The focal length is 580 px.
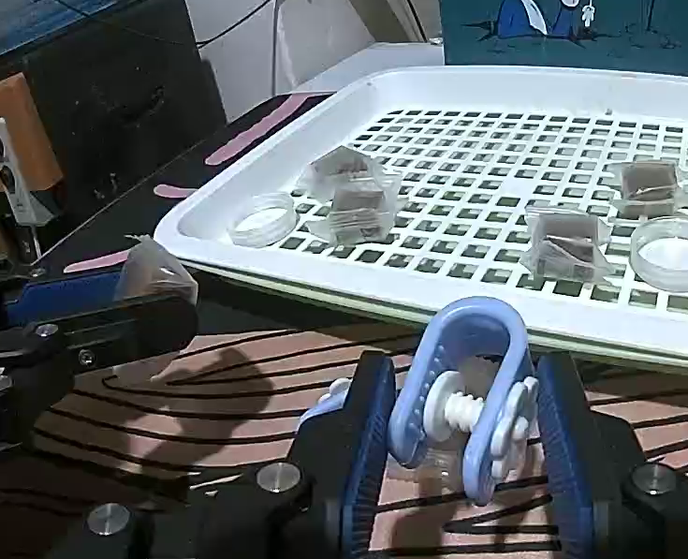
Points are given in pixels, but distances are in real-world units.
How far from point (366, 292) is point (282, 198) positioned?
0.139 meters

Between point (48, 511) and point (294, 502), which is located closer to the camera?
point (294, 502)

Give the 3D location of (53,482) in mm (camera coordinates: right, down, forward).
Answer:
(-127, 87, 213)

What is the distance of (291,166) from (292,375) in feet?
0.543

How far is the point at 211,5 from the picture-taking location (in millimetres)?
599

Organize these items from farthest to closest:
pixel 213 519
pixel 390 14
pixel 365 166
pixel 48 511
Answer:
pixel 390 14 > pixel 365 166 > pixel 48 511 > pixel 213 519

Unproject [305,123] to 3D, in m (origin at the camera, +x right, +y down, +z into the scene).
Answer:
(-0.027, -0.102, 0.372)

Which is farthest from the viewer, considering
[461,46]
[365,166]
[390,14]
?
[390,14]

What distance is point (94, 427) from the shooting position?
0.776 feet

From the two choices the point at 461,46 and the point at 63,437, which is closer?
the point at 63,437

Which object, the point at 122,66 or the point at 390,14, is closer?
the point at 122,66

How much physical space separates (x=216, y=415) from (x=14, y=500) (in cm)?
10.4

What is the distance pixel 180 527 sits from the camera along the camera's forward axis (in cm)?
8.0

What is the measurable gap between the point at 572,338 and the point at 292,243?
0.547 ft

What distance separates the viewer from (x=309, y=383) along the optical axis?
232 mm

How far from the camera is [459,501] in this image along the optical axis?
0.172m

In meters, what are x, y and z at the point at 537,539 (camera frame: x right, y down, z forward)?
(0.054, 0.080, 0.153)

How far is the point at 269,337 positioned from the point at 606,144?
0.734 ft

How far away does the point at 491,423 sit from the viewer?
0.349ft

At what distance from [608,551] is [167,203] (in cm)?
38.4

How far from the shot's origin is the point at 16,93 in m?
0.421

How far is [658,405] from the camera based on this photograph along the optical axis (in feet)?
0.579

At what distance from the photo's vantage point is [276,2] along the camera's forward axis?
0.557 m
